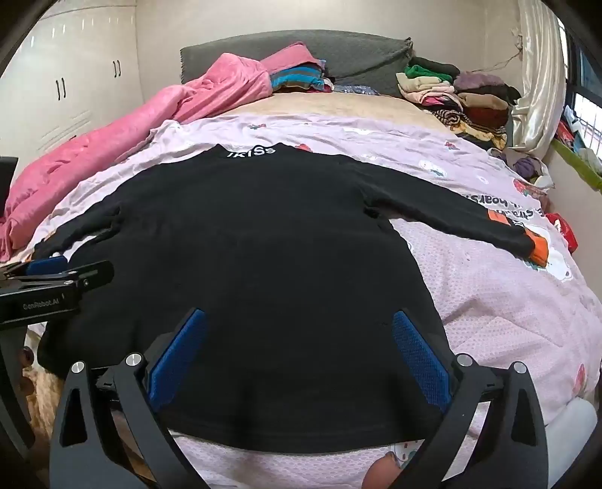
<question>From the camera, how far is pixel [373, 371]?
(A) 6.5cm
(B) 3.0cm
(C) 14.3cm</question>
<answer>(C) 14.3cm</answer>
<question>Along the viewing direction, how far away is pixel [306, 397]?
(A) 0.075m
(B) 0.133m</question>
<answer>(B) 0.133m</answer>
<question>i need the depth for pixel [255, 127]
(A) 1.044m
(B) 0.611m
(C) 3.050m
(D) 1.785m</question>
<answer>(B) 0.611m</answer>
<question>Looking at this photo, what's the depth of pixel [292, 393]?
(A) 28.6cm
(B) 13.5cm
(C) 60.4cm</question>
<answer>(B) 13.5cm</answer>
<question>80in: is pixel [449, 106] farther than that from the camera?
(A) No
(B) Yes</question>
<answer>(A) No</answer>
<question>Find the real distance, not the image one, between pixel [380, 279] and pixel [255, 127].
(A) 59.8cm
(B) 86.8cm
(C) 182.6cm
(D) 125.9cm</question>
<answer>(A) 59.8cm</answer>
